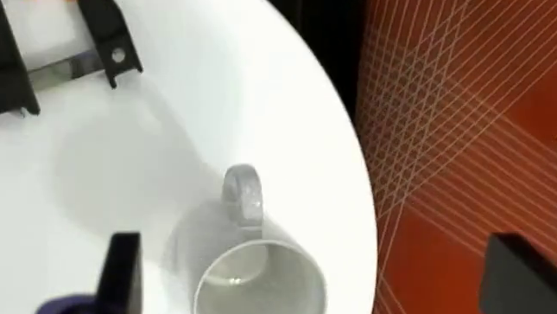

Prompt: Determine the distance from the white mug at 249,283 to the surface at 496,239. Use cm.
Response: 39.0

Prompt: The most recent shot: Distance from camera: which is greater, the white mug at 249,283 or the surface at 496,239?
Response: white mug at 249,283

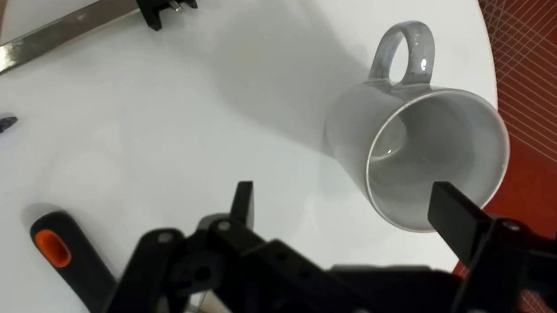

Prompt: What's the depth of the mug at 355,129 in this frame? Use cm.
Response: 23.0

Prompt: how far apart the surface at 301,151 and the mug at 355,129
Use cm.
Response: 9.5

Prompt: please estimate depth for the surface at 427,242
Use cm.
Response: 37.0

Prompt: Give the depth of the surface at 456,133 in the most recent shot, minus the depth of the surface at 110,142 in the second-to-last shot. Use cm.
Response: -23.5

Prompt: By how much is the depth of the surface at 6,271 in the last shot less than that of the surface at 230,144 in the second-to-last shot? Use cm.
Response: 19.5

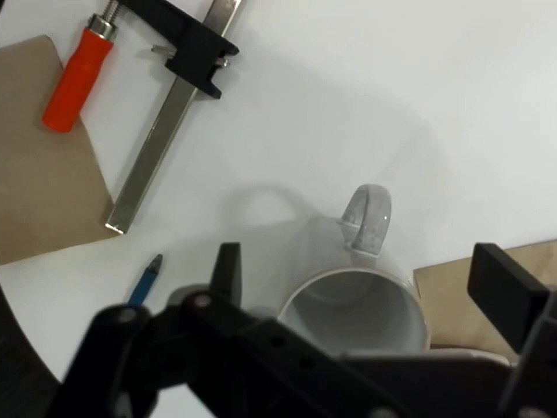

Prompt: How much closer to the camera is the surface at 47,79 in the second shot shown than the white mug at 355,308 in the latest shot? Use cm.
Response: 7.0

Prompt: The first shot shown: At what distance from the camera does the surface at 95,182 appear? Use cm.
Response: 48.4

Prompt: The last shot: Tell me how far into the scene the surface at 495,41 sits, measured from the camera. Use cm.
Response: 32.4

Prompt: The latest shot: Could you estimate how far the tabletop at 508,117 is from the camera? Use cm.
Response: 33.8

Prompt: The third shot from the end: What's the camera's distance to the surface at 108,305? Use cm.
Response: 11.8

